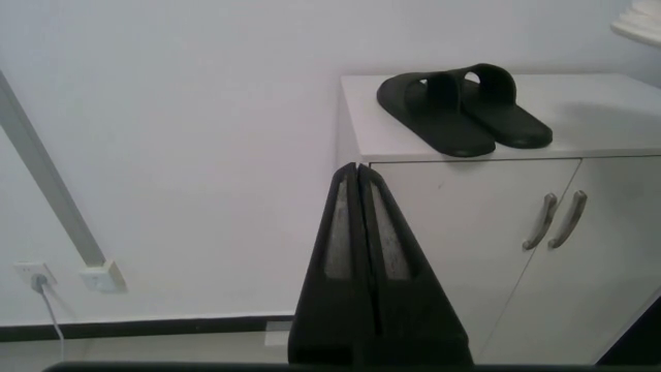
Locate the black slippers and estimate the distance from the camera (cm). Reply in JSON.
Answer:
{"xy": [465, 97], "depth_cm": 37.5}

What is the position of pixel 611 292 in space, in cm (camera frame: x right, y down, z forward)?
(38.8, 14.1, 45.2)

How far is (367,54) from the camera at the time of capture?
0.481 meters

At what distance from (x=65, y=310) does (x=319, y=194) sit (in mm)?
641

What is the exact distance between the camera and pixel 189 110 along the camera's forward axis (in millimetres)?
504

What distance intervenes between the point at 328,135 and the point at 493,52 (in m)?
0.275

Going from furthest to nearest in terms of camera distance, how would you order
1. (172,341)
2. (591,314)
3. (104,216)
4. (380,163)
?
(172,341) > (104,216) > (591,314) > (380,163)

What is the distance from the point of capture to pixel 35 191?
1.848 feet

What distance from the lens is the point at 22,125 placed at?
0.489 meters

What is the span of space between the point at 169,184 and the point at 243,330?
42.6cm

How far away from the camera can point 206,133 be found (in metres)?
0.527

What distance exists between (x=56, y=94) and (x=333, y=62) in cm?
39.8

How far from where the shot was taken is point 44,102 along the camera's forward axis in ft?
1.586

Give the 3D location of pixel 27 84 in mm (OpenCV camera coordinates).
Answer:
(-419, -147, 467)

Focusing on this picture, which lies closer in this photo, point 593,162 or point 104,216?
point 593,162

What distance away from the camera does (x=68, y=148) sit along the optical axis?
52.5 centimetres

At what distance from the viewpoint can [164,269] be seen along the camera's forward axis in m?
0.688

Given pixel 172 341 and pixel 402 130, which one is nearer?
pixel 402 130
